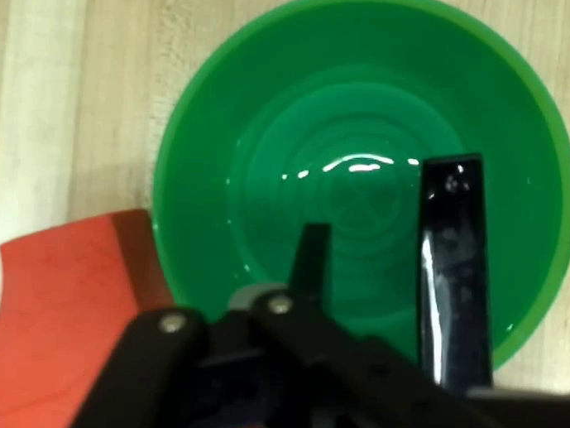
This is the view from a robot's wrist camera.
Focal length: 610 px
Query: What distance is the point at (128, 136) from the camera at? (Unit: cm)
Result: 23.2 centimetres
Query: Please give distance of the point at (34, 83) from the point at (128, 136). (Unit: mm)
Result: 38 millimetres
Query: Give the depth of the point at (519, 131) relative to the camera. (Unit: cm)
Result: 17.6 centimetres
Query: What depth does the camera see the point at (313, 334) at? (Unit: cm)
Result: 10.6 centimetres
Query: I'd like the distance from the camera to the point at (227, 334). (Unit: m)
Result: 0.117 metres
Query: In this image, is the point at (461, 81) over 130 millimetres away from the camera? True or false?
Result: True
